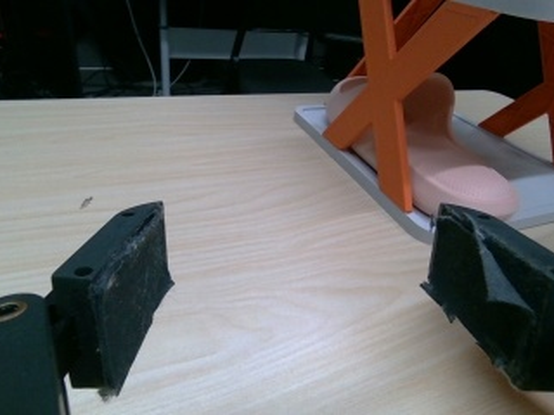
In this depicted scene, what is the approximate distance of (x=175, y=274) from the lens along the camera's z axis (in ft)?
0.787

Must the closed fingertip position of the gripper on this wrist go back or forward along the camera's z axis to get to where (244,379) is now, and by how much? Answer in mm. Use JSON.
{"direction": "forward", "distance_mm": 75}

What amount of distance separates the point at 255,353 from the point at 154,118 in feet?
1.032

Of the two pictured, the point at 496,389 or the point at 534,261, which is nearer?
the point at 534,261

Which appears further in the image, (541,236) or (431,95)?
(431,95)

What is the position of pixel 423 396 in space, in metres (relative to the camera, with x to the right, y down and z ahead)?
(0.075, 0.098, 0.194)

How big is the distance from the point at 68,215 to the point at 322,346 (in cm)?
20.4

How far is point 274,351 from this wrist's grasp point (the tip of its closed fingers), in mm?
115

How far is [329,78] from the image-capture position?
134.5cm

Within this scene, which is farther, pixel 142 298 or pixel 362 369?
pixel 362 369

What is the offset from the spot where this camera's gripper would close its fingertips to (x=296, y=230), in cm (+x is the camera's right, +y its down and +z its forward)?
(0.8, 1.1, 17.8)

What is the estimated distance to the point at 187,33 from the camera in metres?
1.863

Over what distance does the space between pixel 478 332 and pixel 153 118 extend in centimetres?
41.0

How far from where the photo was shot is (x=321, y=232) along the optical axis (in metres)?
0.294

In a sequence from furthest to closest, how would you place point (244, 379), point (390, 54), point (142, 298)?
1. point (390, 54)
2. point (244, 379)
3. point (142, 298)

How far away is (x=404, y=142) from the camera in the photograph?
1.005 ft

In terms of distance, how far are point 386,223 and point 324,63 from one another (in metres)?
2.215

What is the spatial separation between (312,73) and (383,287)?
4.066ft

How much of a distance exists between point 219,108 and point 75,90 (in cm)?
129.4

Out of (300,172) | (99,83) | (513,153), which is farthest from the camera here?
(99,83)

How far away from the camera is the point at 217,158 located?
0.369 metres

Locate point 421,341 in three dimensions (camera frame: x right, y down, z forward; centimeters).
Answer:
(8.5, 7.9, 22.2)

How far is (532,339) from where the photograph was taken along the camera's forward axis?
0.069m

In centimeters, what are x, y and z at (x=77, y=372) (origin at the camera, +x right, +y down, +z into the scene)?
(-3.7, 3.1, 6.9)

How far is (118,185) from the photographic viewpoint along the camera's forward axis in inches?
12.22

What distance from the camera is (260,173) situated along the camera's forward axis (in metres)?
0.354

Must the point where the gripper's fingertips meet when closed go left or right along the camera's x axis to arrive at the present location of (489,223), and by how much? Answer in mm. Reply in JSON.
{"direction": "right", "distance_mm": 42}
